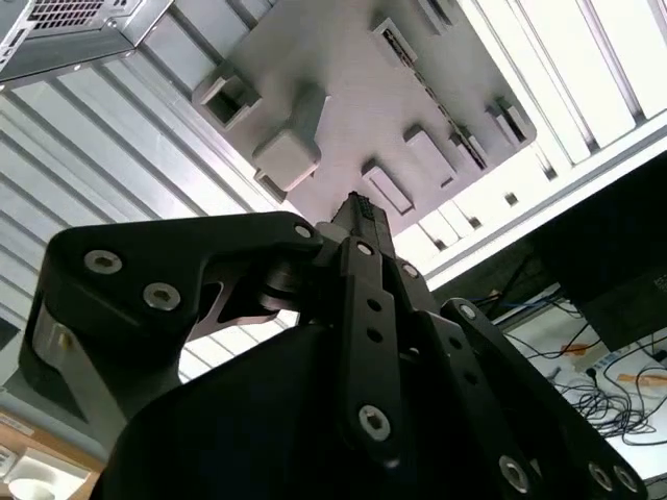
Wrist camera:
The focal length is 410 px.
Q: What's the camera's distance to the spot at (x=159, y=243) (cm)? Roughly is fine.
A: approx. 9 centimeters
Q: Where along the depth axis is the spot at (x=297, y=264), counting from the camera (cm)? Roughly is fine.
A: approx. 11 centimeters
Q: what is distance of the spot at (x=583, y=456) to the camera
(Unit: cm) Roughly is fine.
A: approx. 8 centimeters
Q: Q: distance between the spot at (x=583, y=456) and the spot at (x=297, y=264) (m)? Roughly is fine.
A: approx. 0.08 meters
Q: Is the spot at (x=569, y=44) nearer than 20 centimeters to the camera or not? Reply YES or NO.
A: NO
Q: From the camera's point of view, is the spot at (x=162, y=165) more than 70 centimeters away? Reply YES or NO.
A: NO
